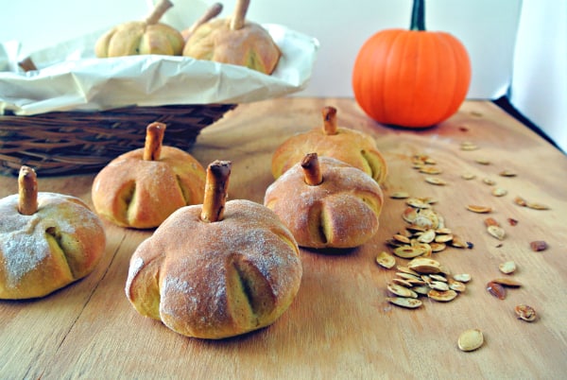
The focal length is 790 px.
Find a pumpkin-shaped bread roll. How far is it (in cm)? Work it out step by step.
Pixel: (216, 266)
Edges: (128, 296), (294, 239)
Size in the image = √((294 − 128)² + (296 − 239)²) = 176 px
True size ≈ 8.2 cm
Distance = focal length × true size / size in the image = 790 × 8.2 / 176 = 36.8 cm
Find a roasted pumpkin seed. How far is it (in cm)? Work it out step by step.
Pixel: (404, 302)
Edges: (386, 299), (421, 303)
Size in the image = √((421 − 386)² + (303 − 299)²) = 35 px
True size ≈ 1.8 cm
Distance = focal length × true size / size in the image = 790 × 1.8 / 35 = 40.6 cm
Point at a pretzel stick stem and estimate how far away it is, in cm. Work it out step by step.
Pixel: (215, 191)
Edges: (211, 221), (221, 161)
Size in the image = √((221 − 211)² + (221 − 161)²) = 61 px
True size ≈ 2.9 cm
Distance = focal length × true size / size in the image = 790 × 2.9 / 61 = 37.6 cm
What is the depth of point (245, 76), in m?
0.544
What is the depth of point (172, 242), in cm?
37.4
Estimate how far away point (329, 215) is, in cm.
43.2
